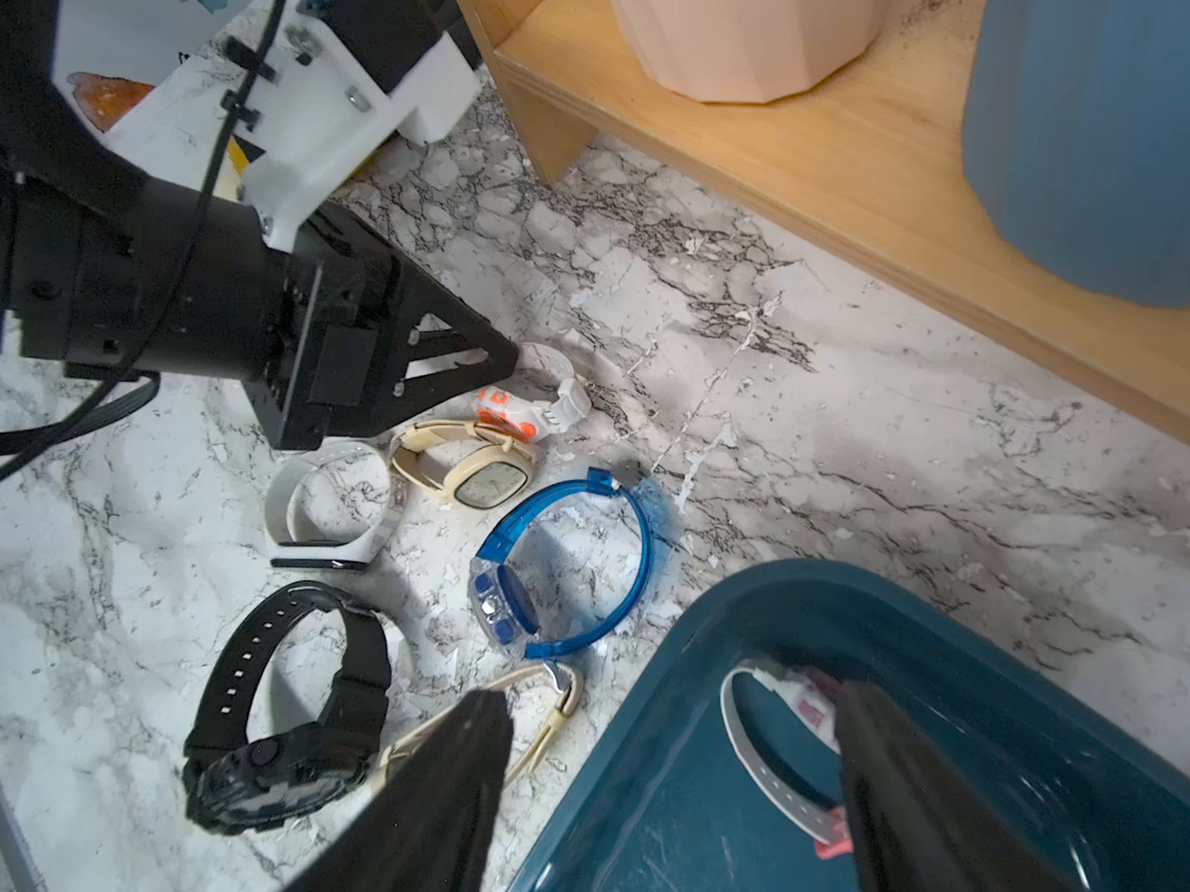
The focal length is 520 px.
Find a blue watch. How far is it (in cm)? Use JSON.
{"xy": [505, 613], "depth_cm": 20.0}
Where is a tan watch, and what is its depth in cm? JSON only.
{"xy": [494, 472], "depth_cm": 24.0}
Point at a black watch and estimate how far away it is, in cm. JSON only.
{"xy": [252, 784], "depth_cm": 17.5}
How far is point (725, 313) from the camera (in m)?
0.26
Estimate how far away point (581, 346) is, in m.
0.27
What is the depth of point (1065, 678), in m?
0.19
